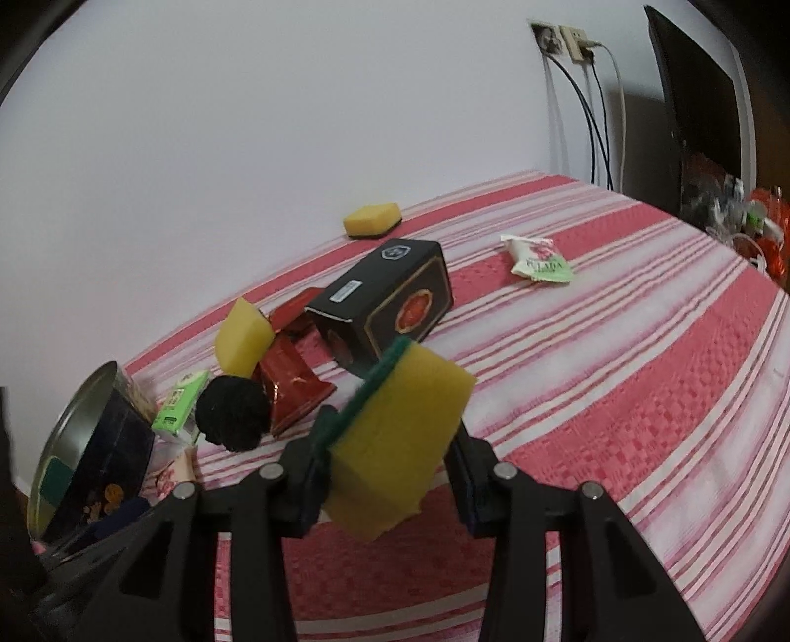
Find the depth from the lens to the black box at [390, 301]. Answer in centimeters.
17.0 centimeters.
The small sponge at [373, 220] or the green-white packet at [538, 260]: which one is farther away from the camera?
The small sponge.
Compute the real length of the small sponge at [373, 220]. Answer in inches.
3.1 inches.
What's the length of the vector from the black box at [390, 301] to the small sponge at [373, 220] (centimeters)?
22.3 centimeters.
